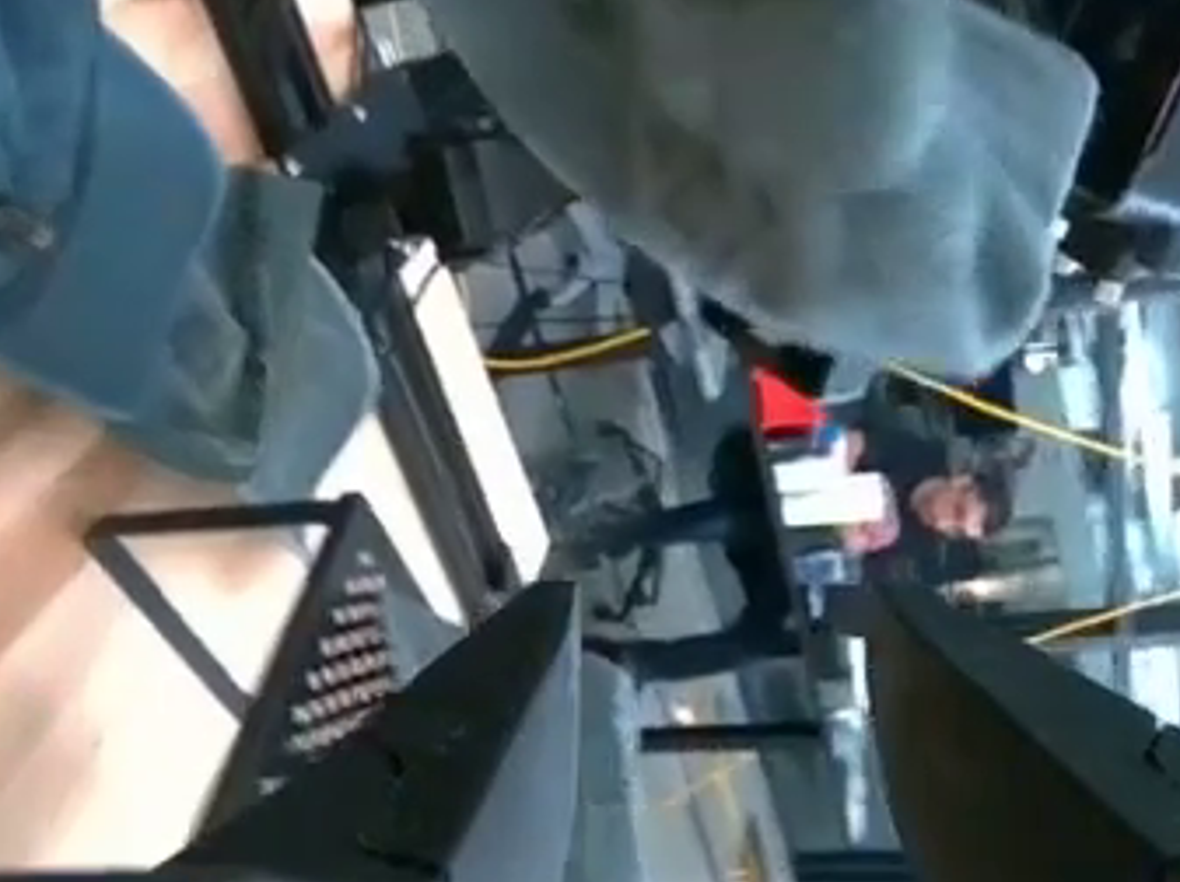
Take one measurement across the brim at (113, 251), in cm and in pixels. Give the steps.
Physical span ≈ 15.8 cm
Edges: (59, 395), (173, 94)
Span in the image = √((173 − 59)² + (395 − 94)²) = 322 px
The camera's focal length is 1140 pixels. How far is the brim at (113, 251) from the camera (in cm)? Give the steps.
Depth = focal length × physical span / span in the image = 1140 × 15.8 / 322 = 55.9 cm
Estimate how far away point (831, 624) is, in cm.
295.5
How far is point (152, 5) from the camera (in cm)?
64.1
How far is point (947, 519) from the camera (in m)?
3.40
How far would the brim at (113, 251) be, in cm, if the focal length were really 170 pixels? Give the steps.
Depth = focal length × physical span / span in the image = 170 × 15.8 / 322 = 8.3 cm
